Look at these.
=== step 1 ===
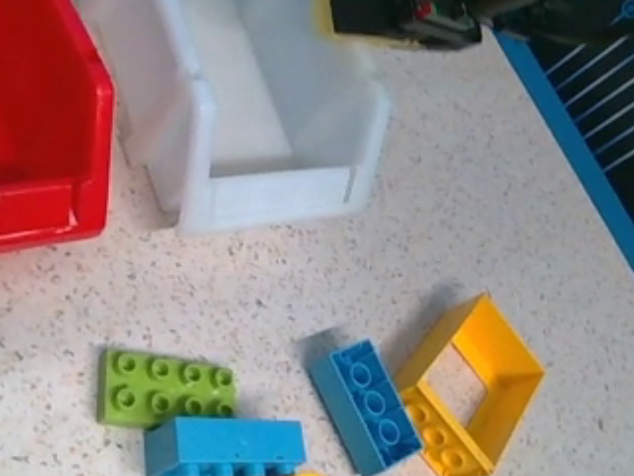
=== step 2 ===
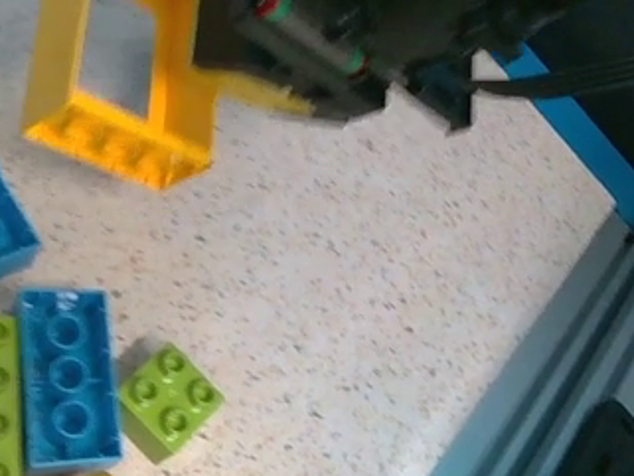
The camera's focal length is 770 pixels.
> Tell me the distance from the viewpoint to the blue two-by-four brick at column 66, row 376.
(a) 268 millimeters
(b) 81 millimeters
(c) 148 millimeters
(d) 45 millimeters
a
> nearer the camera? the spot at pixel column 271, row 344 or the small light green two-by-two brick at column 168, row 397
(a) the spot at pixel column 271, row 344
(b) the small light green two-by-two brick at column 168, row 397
b
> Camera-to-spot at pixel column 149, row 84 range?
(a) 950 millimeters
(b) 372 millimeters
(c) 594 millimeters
b
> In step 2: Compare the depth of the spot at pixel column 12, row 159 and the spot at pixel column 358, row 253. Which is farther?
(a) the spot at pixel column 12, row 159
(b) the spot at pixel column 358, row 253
b
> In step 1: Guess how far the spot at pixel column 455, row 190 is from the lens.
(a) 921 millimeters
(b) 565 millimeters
b
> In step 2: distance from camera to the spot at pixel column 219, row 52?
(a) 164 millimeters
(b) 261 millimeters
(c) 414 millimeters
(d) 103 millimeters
b
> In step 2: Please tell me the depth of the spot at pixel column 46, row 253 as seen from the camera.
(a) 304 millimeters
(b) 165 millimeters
a
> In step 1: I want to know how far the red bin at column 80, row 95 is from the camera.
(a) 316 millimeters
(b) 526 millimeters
a
